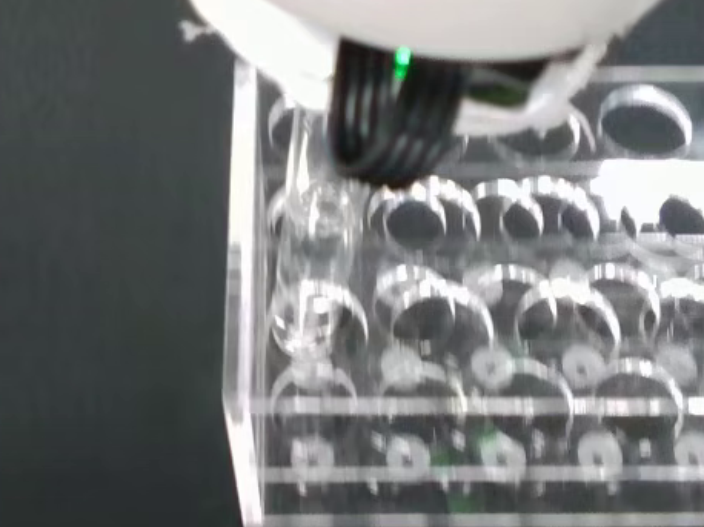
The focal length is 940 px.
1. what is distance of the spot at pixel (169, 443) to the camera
Depth: 25.6 cm.
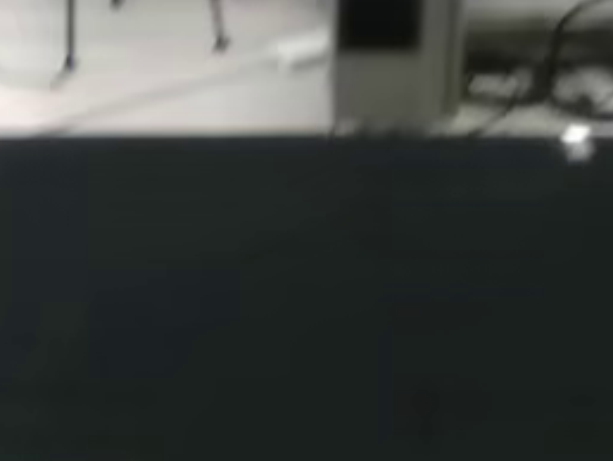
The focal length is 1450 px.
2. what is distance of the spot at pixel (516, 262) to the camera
Depth: 107.4 cm.
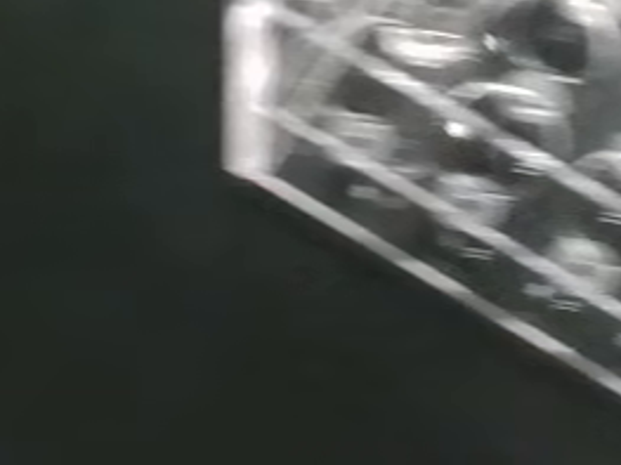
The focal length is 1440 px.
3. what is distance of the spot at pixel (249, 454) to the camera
Depth: 26.6 cm.
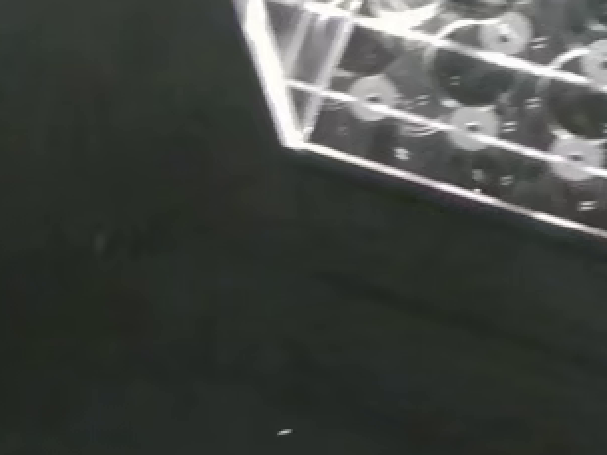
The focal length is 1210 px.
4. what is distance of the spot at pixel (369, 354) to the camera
Depth: 28.2 cm.
